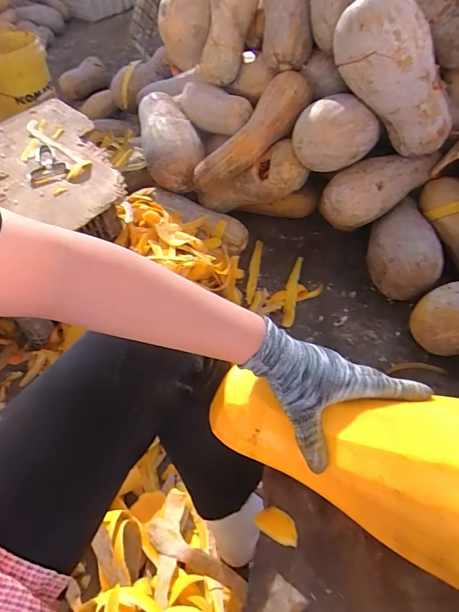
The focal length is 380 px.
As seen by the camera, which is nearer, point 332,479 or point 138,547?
point 332,479

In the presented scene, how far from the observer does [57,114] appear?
1.027 m

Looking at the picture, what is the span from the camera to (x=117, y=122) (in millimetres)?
1360

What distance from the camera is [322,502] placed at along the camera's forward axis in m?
0.427

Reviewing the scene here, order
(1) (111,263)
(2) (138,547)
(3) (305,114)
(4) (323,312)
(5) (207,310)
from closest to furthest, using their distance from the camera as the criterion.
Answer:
1. (1) (111,263)
2. (5) (207,310)
3. (2) (138,547)
4. (3) (305,114)
5. (4) (323,312)

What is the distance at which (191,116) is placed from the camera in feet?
3.548

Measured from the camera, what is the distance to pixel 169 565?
601mm

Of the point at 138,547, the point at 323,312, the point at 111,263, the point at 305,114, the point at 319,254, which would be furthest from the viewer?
the point at 319,254

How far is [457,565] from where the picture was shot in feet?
0.990

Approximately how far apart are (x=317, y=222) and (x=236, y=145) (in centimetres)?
36.0

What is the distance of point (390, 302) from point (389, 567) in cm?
65.5

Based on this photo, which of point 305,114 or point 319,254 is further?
point 319,254

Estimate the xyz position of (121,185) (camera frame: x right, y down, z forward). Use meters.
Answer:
(-0.235, -0.261, 0.820)

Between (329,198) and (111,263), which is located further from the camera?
(329,198)

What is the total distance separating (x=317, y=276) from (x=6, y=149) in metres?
0.864

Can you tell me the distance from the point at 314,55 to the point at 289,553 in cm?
105.6

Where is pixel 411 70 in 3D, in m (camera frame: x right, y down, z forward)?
(0.367, -0.474, 0.760)

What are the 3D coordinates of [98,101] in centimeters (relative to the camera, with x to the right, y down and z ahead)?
(-54.0, -84.7, 156.1)

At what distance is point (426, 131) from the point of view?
840 mm

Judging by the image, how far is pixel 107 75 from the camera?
178.5 centimetres

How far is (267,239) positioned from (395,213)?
353 mm

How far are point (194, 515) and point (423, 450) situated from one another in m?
0.497

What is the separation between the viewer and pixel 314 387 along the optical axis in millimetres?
362
